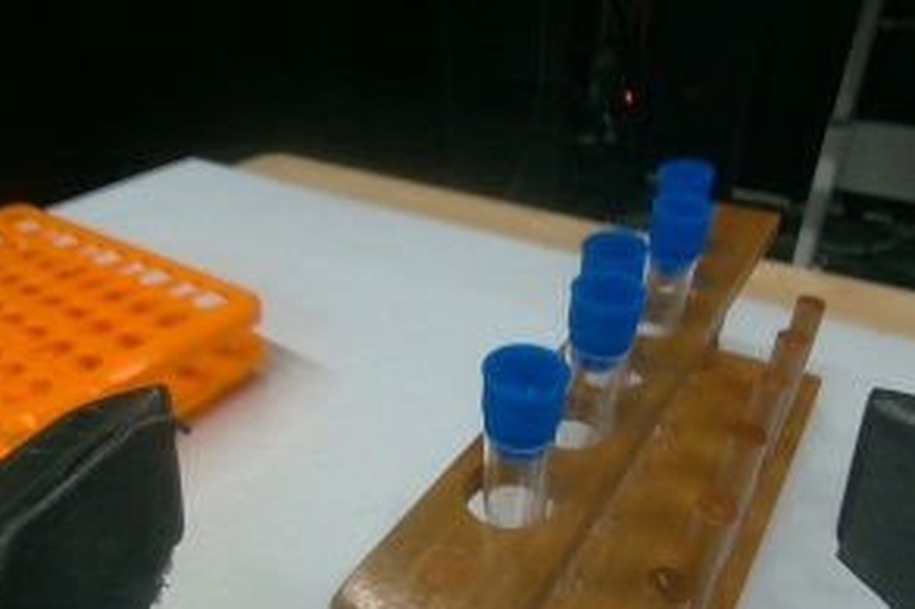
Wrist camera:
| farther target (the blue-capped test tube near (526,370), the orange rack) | The orange rack. |
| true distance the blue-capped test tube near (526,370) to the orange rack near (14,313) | 11.5 inches. |
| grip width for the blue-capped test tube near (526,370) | 0.5 inches. |
